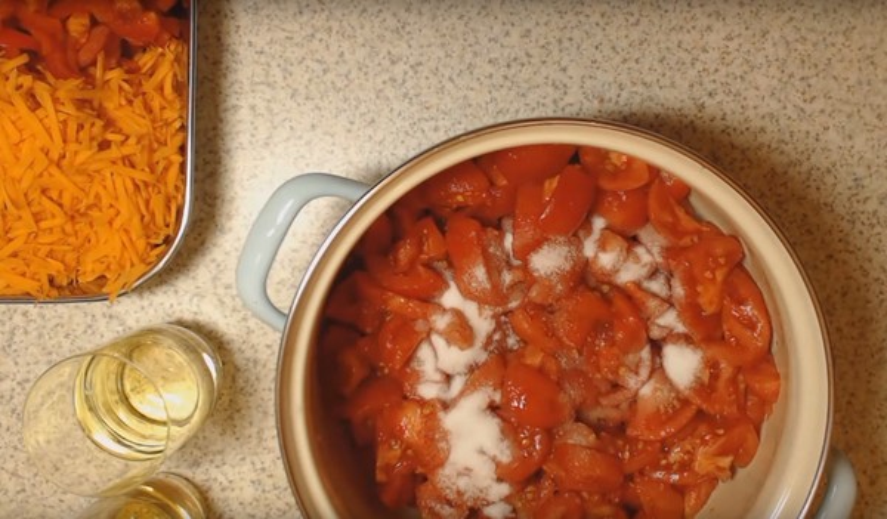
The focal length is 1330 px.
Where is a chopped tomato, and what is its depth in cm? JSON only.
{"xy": [527, 163], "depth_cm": 60.3}
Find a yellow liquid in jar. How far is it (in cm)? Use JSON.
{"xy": [148, 392], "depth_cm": 66.9}
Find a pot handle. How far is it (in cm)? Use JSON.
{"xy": [277, 234], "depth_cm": 59.3}
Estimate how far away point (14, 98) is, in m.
0.613
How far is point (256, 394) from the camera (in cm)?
67.7
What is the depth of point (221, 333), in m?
0.677
